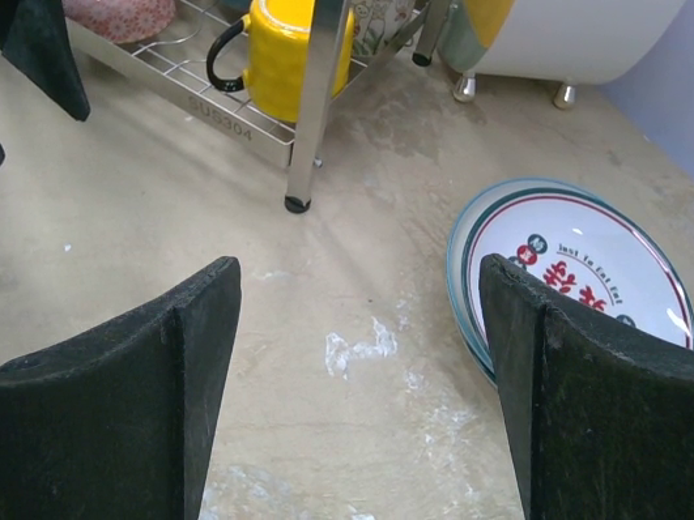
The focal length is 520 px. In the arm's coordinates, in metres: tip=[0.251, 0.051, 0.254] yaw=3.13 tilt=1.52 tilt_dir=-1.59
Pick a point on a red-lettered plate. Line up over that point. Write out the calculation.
Red-lettered plate: at (582, 272)
Going straight down, the gripper lands at: (301, 446)
Gap right in the image ≈ 0.225 m
Gap up in the image ≈ 0.137 m
Image right, in the arm's axes = (cos(yaw), sin(yaw)) = (cos(3.13), sin(3.13)) = (-1.000, 0.012)
Image up, in the arm's axes = (-sin(yaw), cos(yaw)) = (-0.012, -1.000)
Move = gap right · image right + gap up · image up = 0.225 · (-1.000, 0.012) + 0.137 · (-0.012, -1.000) = (-0.227, -0.134) m
Target = tip + move = (0.251, 0.051) + (-0.227, -0.134) = (0.024, -0.083) m
Distance to move = √((-0.227)² + (-0.134)²) = 0.264 m
Lined up before the move (within 0.02 m)? 0.264 ≥ 0.02, so no
